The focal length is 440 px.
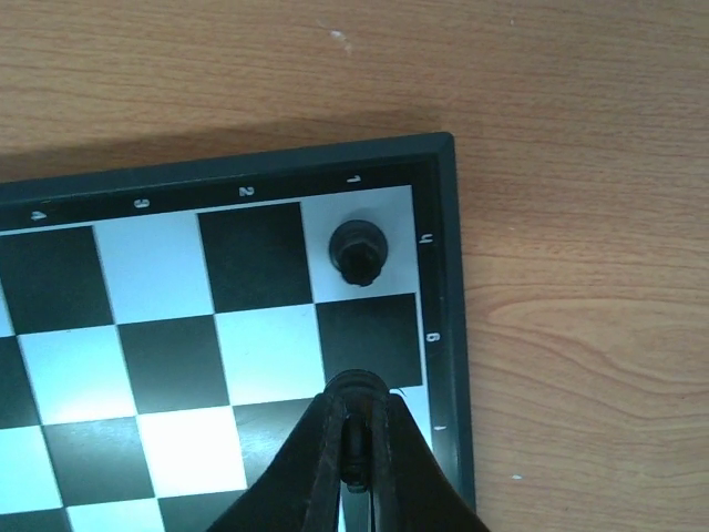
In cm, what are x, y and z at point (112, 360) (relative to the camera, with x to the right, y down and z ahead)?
(-7.8, 3.1, 13.8)

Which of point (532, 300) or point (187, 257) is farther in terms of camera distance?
point (532, 300)

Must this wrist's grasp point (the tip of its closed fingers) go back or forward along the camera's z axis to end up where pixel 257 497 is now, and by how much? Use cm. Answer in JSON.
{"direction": "back", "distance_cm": 4.2}

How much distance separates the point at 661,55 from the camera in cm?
13.7

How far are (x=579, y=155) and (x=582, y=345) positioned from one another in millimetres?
67

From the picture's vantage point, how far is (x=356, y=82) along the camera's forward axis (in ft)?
0.451

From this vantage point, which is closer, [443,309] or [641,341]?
[443,309]

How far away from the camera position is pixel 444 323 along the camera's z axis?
0.137m

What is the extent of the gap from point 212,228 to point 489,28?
0.106 meters

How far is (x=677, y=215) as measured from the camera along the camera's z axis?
0.485 feet

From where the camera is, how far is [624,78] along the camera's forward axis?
0.454 feet

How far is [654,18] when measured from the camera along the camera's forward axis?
0.443ft

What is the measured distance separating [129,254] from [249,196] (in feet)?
0.136

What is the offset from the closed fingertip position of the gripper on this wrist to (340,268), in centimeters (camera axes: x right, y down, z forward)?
(-0.5, -3.3, 2.9)

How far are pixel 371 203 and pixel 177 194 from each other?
0.057 m

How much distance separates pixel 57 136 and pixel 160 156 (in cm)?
3.4

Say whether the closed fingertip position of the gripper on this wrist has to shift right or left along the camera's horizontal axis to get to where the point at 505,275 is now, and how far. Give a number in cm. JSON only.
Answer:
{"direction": "right", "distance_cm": 5.1}

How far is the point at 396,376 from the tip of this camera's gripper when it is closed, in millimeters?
47

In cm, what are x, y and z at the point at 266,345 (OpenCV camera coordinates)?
(-2.8, 2.5, 13.8)

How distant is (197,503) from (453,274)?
117 mm

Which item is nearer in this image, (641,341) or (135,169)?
(135,169)

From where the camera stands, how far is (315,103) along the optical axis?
0.139 m

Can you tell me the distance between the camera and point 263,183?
0.127m

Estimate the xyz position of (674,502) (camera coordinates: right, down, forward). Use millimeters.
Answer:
(127, 95, 172)

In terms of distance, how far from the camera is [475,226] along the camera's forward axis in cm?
14.7
